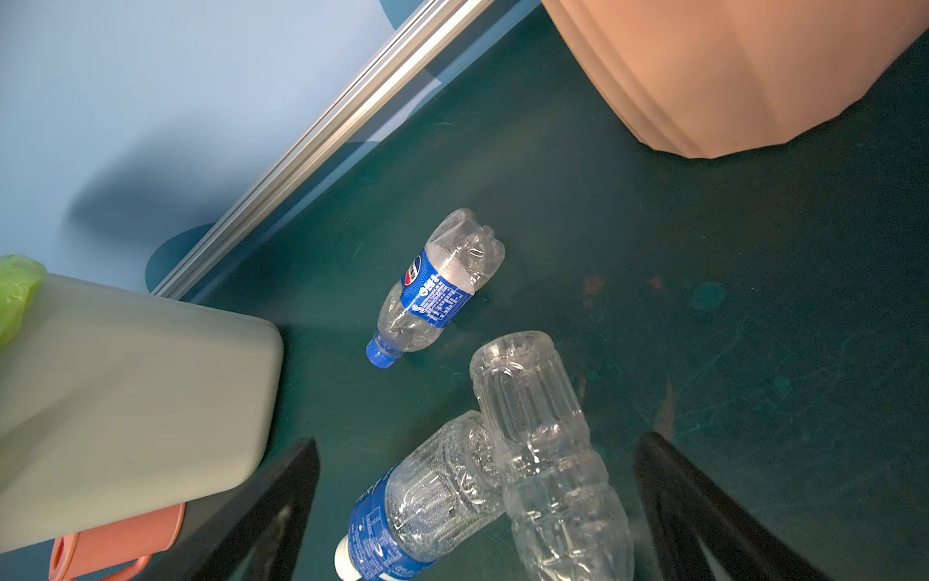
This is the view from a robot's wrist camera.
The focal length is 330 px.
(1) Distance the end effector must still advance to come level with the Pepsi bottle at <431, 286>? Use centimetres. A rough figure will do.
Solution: 17 centimetres along the approach axis.
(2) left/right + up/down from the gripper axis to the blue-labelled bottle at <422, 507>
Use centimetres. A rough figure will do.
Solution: Move 3 centimetres left and 14 centimetres down.
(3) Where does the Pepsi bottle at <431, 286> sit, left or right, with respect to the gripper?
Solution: Left, no doubt.
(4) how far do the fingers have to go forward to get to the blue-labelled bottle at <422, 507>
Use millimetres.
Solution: About 61 millimetres, forward only.
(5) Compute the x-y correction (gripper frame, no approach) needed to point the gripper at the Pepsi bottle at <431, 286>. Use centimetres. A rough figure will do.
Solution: Move 3 centimetres left and 4 centimetres down.
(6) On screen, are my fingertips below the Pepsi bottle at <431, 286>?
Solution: Yes.
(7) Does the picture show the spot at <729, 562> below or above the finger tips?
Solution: In the picture, the spot at <729, 562> is below the finger tips.
